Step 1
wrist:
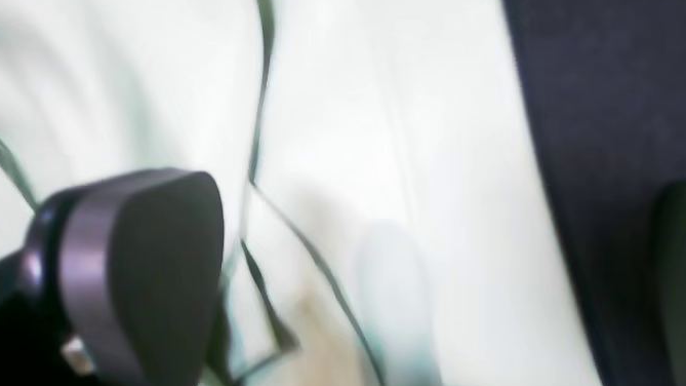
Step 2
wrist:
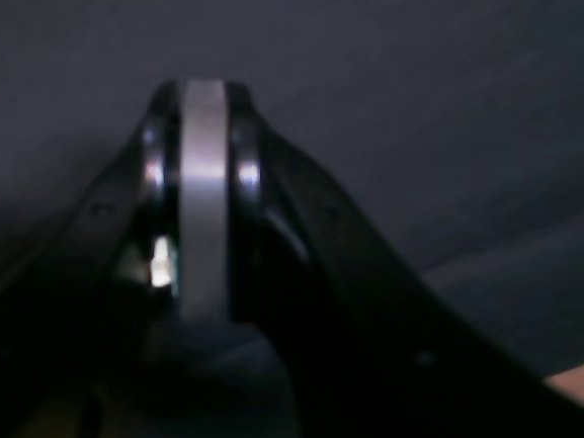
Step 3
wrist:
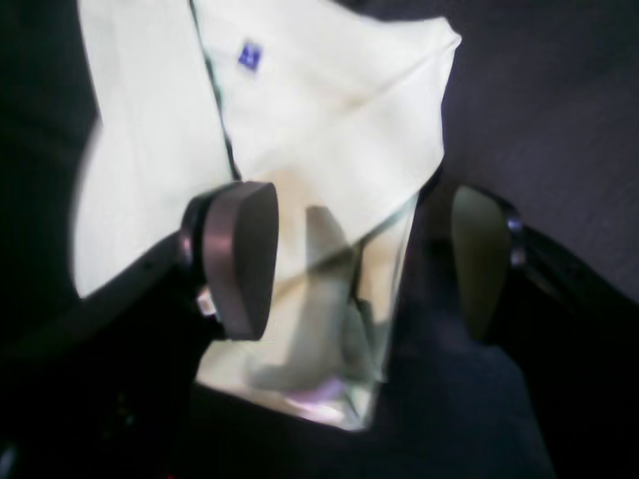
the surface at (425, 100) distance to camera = 17 cm
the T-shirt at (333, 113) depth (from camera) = 19 cm
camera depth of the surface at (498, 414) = 17 cm
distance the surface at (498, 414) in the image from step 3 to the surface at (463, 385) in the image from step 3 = 2 cm
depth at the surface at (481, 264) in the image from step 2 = 23 cm
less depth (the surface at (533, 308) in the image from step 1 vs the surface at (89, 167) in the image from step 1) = the surface at (533, 308) in the image from step 1
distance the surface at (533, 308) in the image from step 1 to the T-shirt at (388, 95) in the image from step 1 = 8 cm
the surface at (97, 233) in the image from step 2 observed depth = 7 cm
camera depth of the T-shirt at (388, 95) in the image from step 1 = 17 cm
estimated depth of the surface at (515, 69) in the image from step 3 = 15 cm
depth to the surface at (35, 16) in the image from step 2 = 18 cm
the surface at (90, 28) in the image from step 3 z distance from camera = 25 cm
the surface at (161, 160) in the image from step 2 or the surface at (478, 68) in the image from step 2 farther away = the surface at (478, 68) in the image from step 2
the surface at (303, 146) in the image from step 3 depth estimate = 19 cm
